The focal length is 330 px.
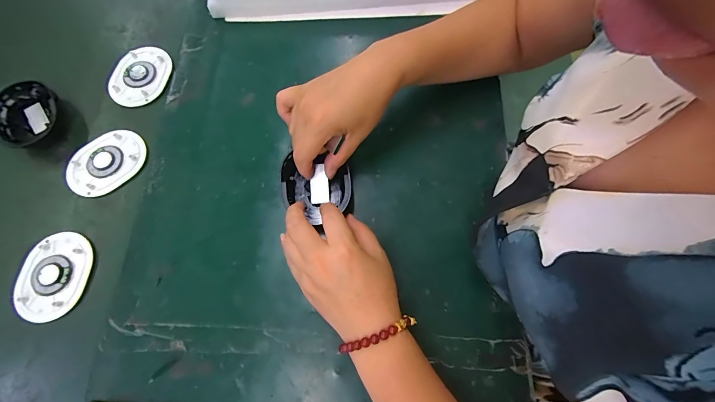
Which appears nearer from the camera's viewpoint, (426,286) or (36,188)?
(426,286)

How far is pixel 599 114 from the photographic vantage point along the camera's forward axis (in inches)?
7.99

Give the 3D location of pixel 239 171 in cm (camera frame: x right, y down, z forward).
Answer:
(-13.4, -3.3, 37.2)

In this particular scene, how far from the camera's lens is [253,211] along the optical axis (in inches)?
14.13

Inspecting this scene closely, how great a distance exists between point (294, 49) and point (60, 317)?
0.40 m

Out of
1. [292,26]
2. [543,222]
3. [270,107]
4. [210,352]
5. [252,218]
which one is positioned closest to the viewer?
[543,222]

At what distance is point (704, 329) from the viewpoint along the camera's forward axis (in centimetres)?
14.0

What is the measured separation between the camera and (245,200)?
0.36 meters

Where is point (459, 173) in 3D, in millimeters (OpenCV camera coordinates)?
(116, -31, 371)

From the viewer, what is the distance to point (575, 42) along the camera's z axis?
0.34 meters

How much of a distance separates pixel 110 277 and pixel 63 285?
0.155ft

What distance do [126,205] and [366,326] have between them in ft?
0.98

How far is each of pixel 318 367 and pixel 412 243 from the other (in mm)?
151

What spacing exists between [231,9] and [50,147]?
0.911 feet

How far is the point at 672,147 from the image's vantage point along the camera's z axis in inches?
7.09

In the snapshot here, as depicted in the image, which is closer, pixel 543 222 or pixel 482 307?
pixel 543 222

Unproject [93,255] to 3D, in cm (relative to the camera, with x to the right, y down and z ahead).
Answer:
(-28.0, 5.8, 34.8)

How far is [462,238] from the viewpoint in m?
0.35

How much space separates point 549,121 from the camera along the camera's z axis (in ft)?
0.76

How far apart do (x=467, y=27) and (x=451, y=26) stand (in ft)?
0.06

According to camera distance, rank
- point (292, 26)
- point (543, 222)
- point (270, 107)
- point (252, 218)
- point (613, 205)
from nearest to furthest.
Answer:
1. point (613, 205)
2. point (543, 222)
3. point (252, 218)
4. point (270, 107)
5. point (292, 26)

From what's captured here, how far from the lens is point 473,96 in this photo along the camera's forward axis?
39.5cm

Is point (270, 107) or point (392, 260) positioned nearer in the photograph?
point (392, 260)
